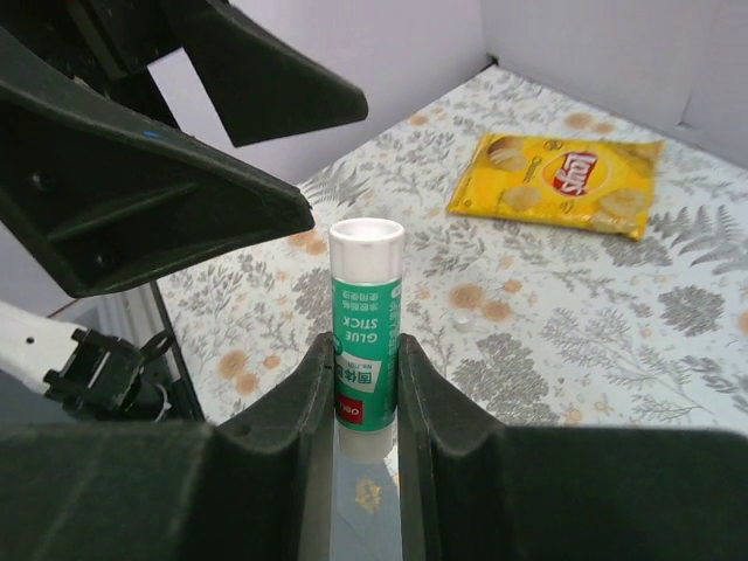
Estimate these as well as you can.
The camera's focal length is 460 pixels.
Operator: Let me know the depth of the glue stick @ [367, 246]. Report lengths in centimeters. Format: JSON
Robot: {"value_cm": 11.5}
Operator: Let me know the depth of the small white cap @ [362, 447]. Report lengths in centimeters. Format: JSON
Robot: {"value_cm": 13.1}
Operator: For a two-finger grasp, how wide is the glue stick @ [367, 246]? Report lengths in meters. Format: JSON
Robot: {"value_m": 0.018}
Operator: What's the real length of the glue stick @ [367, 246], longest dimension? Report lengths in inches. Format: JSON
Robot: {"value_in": 2.7}
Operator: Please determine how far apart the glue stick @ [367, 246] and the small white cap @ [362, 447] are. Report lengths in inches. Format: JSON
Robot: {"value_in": 2.3}
